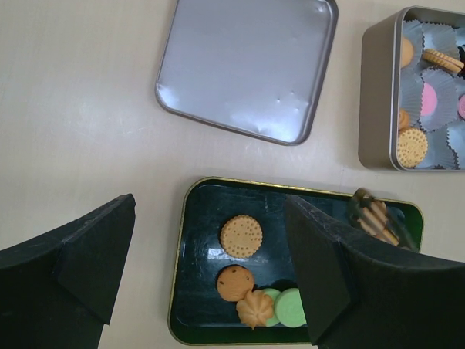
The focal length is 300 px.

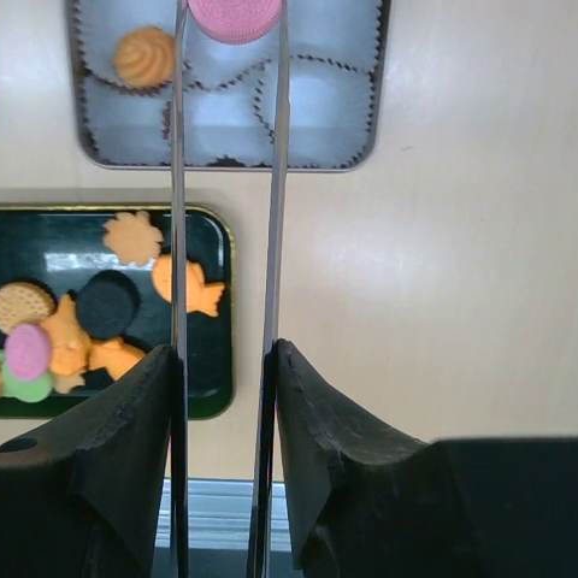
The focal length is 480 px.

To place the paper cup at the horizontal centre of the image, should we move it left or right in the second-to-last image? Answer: left
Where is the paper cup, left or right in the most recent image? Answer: left
